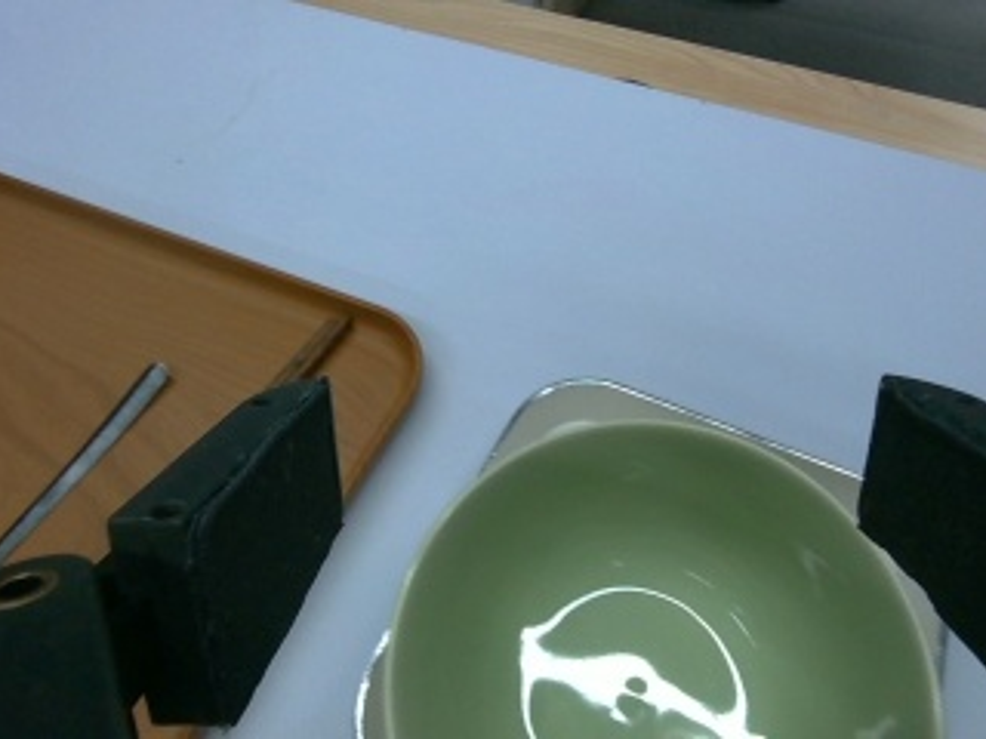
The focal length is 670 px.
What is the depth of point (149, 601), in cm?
6.3
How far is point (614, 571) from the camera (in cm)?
20.8
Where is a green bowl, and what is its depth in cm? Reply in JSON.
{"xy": [651, 592], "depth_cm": 20.8}
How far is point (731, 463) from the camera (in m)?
0.182
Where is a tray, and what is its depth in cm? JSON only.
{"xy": [47, 294], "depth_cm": 29.5}
